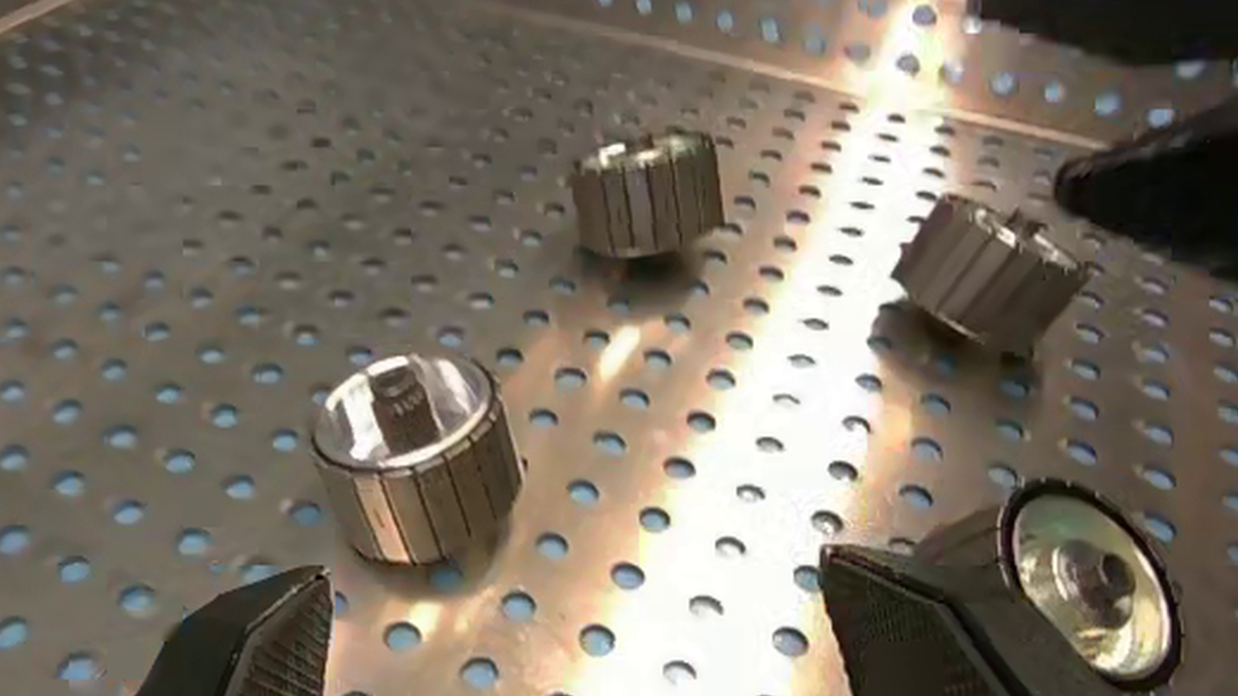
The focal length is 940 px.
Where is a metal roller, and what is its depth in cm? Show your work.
Location: (417, 457)
Edges: (384, 358), (449, 554)
Size in the image = √((449 − 384)² + (554 − 358)²) = 206 px
Actual size ≈ 4.6 cm
Depth = focal length × actual size ÷ size in the image = 940 × 4.6 ÷ 206 = 21.0 cm
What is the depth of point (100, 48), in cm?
38.4
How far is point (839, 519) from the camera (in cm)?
21.9
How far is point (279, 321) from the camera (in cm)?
26.7
